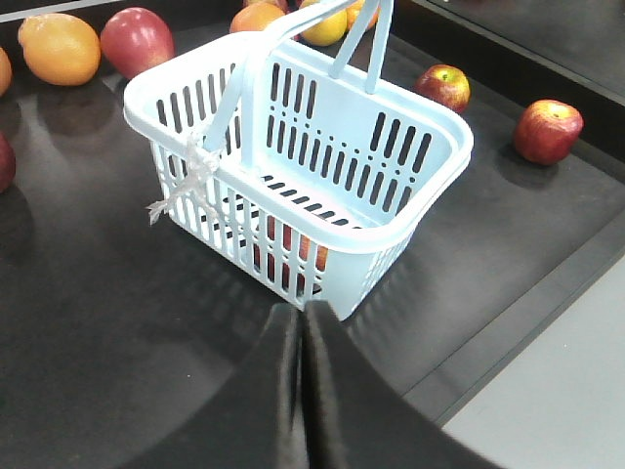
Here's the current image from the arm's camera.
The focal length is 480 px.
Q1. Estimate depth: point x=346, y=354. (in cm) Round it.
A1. 9

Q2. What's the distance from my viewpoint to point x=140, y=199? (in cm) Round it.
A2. 53

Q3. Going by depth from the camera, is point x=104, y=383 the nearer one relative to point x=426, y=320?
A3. yes

